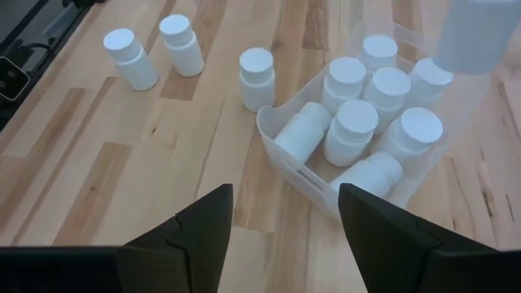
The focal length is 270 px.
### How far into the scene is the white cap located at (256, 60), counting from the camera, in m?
0.278 meters

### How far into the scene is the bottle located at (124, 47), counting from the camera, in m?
0.297 meters

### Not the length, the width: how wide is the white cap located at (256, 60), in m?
0.034 meters

